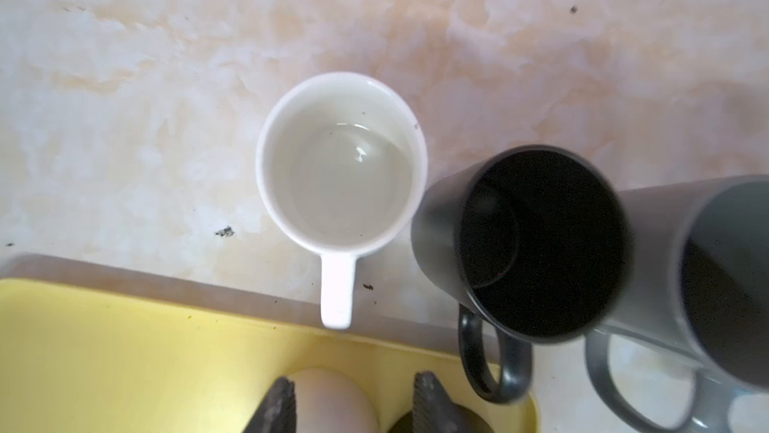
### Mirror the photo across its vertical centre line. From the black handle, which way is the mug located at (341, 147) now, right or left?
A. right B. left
A

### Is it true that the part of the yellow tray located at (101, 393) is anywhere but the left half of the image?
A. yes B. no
B

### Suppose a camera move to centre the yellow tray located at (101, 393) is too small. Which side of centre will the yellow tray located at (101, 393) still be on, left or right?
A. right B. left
B

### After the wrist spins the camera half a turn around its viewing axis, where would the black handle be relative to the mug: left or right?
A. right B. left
B

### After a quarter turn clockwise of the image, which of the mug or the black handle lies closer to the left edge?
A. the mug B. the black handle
B

